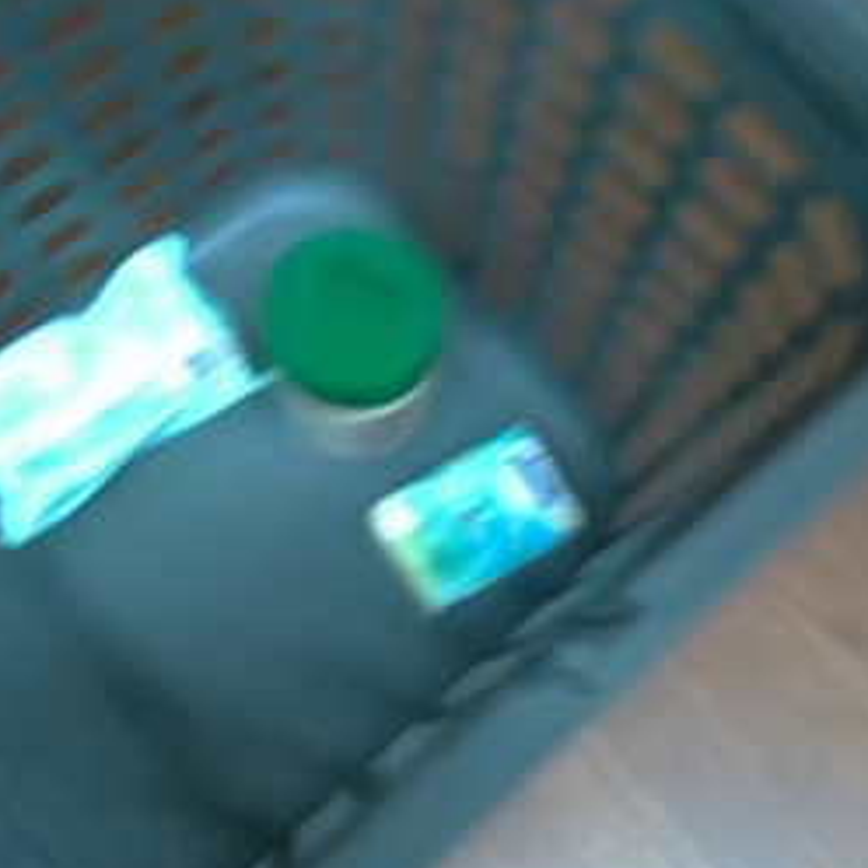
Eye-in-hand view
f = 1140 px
Between the green-lidded jar at pixel <355, 288> and the pale green packet at pixel <488, 512>, the distance is 0.103 metres.
The pale green packet at pixel <488, 512> has a width of 0.052 metres.
Measured end to end, the pale green packet at pixel <488, 512> is approximately 0.077 metres.
The camera sees the teal packet at pixel <127, 369> at a depth of 0.462 metres.
